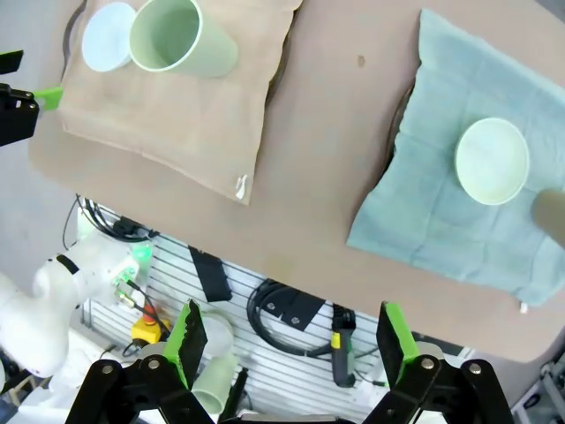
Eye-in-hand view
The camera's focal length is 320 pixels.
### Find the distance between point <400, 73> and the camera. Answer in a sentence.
Its depth is about 38.3 cm.

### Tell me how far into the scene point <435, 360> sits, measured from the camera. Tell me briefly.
Approximately 9.1 cm.

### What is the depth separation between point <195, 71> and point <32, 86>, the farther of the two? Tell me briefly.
About 14.7 cm further away.

